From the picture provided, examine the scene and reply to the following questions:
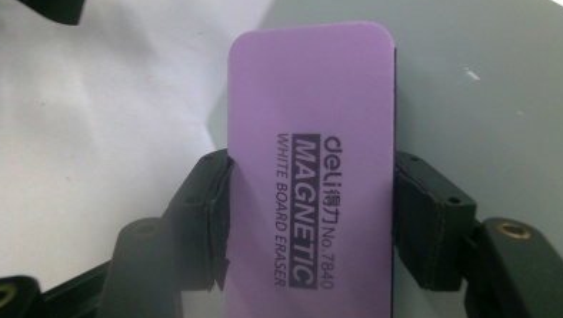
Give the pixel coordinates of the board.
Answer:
[492,74]

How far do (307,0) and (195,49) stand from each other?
0.458 feet

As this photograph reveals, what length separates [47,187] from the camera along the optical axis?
0.529 ft

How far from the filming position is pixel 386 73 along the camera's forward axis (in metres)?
0.08

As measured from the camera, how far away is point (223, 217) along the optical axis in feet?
0.25

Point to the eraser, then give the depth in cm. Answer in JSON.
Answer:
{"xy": [313, 160], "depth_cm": 8.0}

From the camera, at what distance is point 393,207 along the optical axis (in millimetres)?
79

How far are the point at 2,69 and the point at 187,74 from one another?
11.9 cm

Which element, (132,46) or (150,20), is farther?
(150,20)

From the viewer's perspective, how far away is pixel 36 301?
0.05 m

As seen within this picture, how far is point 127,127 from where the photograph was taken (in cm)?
19.3

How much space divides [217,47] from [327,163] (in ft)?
0.69

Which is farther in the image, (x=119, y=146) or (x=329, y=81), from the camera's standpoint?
(x=119, y=146)

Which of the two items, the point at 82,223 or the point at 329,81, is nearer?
the point at 329,81

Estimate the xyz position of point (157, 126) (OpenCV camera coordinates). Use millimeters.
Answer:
(-79, -21, 198)

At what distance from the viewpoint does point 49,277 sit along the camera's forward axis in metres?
0.14

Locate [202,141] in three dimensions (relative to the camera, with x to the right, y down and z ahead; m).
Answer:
(-0.050, -0.011, 0.197)

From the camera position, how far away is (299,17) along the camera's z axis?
143 mm

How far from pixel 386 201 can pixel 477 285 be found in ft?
0.08
